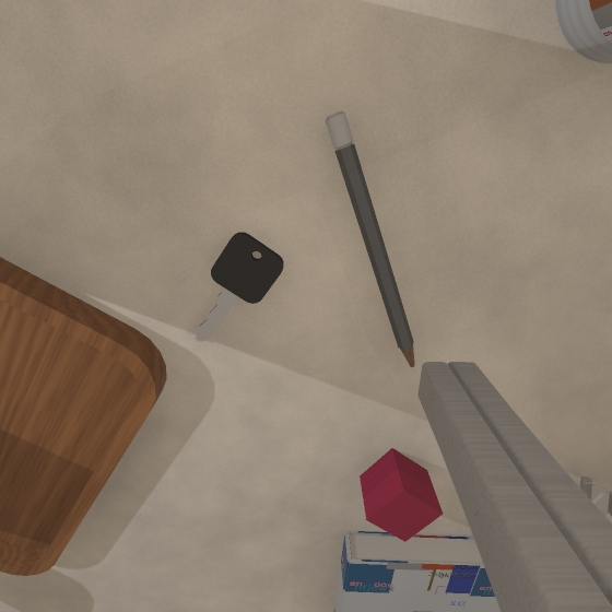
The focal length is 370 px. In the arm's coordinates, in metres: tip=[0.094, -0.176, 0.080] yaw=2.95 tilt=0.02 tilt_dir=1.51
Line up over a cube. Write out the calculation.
Cube: at (399, 495)
Going straight down, the gripper lands at: (391, 284)
Offset right in the picture ≈ 0.008 m
Offset up in the picture ≈ -0.095 m
Picture right, in the arm's axes = (cos(yaw), sin(yaw)) = (cos(2.95), sin(2.95)) = (-0.982, 0.190)
Picture up, in the arm's axes = (-sin(yaw), cos(yaw)) = (-0.190, -0.982)
Move = offset right · picture right + offset up · picture up = 0.008 · (-0.982, 0.190) + (-0.095) · (-0.190, -0.982) = (0.010, 0.095) m
Goal = tip + move = (0.094, -0.176) + (0.010, 0.095) = (0.104, -0.081) m
Length of the move = √(0.010² + 0.095²) = 0.096 m
Already lined up (within 0.02 m)? 0.096 ≥ 0.02, so no
